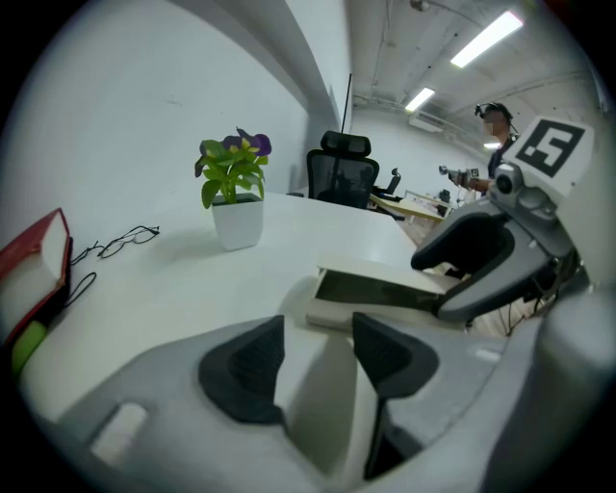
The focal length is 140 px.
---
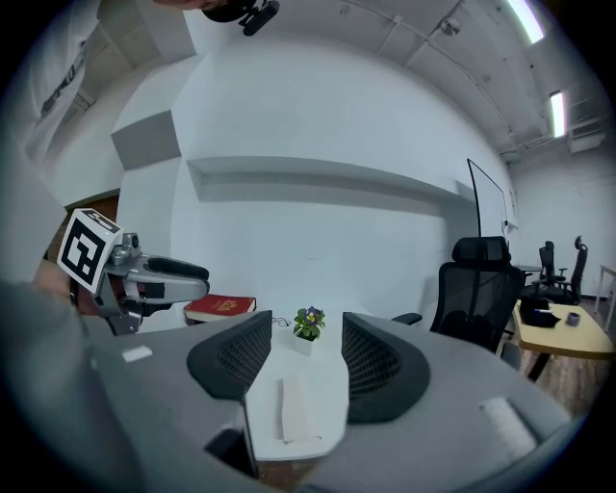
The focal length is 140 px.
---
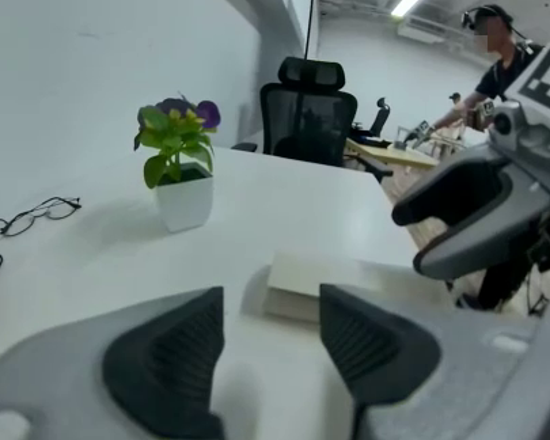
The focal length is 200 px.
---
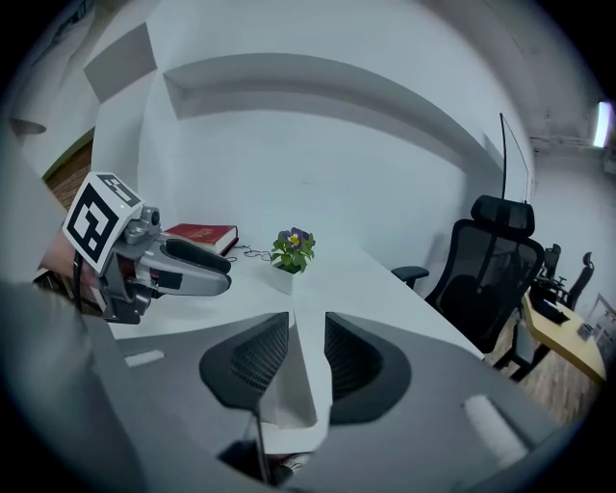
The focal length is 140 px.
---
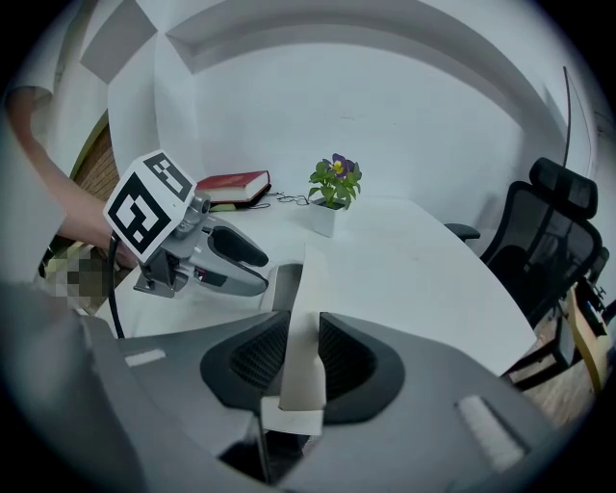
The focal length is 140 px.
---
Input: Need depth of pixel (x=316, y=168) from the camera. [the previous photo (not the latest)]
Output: 523 mm.
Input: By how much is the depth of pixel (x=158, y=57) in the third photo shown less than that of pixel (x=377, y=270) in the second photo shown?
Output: 374 mm.
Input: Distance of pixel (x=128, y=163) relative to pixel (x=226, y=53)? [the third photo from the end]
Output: 620 mm.
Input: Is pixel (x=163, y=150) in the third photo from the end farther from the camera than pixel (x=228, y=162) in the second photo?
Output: No.
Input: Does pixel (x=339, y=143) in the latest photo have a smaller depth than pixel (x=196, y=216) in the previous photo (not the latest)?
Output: Yes.
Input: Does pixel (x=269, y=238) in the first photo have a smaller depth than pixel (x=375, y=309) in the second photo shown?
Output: Yes.
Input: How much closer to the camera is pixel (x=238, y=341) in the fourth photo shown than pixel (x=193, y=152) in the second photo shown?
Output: 400 mm.
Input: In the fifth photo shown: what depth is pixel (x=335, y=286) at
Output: 196 mm.
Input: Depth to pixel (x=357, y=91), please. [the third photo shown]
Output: 3263 mm.
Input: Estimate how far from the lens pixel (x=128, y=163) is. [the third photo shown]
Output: 386 mm.
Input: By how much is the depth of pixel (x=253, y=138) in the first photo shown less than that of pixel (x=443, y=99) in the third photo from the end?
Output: 2886 mm.
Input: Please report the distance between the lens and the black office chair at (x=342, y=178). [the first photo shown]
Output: 924 mm.
